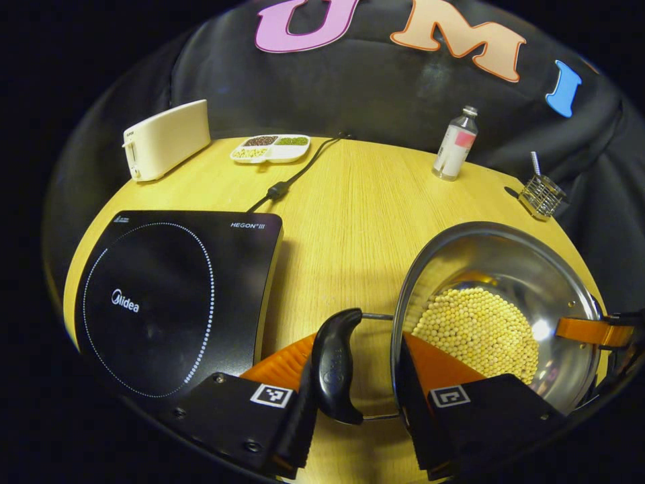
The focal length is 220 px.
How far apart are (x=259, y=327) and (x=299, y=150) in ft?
1.256

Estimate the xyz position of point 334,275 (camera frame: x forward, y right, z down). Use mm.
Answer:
(220, 12, 39)

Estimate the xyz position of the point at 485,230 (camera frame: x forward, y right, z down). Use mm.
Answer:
(159, 151, -13)

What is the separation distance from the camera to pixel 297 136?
1.510 ft

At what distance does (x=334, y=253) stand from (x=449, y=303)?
140 mm

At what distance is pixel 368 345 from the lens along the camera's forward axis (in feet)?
0.543

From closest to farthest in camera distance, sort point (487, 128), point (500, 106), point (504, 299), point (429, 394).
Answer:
1. point (429, 394)
2. point (504, 299)
3. point (500, 106)
4. point (487, 128)

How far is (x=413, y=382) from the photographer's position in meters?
0.073

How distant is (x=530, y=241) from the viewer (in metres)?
0.146

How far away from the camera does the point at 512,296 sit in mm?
173

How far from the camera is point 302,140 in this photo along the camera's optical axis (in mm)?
442

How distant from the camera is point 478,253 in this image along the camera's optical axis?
17.4cm

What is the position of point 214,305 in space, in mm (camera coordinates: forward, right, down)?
(131, -77, 48)

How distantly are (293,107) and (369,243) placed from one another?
478 millimetres

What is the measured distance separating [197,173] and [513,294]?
1.887 feet

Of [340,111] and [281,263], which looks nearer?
[281,263]

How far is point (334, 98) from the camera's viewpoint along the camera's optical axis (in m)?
0.425

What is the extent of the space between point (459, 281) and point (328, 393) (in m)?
0.186

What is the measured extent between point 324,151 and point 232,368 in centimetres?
46.0

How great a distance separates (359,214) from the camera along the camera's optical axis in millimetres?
290

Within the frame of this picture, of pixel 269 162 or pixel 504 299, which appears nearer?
pixel 504 299

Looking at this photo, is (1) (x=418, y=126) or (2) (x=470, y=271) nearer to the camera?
(2) (x=470, y=271)

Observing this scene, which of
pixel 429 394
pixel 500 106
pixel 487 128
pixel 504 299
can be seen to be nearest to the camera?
pixel 429 394
